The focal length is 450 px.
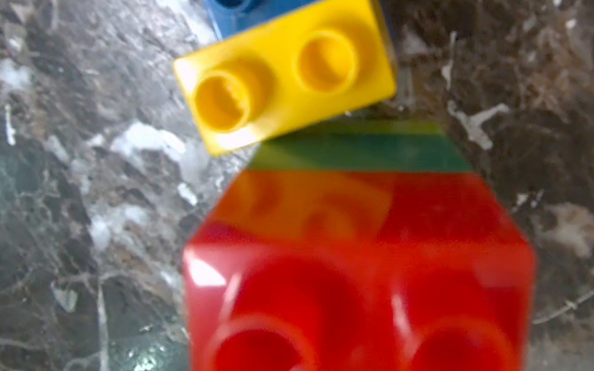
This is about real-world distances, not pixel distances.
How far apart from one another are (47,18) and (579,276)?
14.5cm

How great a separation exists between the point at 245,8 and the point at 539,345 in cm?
10.8

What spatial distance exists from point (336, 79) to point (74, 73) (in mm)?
78

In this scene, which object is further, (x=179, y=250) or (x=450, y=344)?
(x=179, y=250)

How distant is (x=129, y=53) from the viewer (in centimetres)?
11.3

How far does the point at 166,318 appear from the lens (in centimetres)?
14.0

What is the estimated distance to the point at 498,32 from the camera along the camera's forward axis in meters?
0.091

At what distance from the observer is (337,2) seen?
0.069 meters

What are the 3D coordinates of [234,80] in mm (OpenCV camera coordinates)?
(-10, -16, 73)

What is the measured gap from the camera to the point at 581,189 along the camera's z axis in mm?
99

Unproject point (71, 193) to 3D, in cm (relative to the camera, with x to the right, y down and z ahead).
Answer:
(-6.0, 0.1, 13.2)

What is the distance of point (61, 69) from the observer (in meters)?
0.119

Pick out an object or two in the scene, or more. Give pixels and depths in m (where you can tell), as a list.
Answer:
- red brick (358, 352)
- small yellow brick (289, 70): 0.074 m
- dark green brick (364, 152)

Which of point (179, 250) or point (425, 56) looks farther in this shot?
point (179, 250)

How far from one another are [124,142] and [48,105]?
22 millimetres

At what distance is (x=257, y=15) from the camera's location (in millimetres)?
82

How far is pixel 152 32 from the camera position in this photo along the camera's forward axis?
11.0 centimetres

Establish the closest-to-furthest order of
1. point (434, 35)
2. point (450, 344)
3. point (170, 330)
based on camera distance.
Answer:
point (450, 344) < point (434, 35) < point (170, 330)
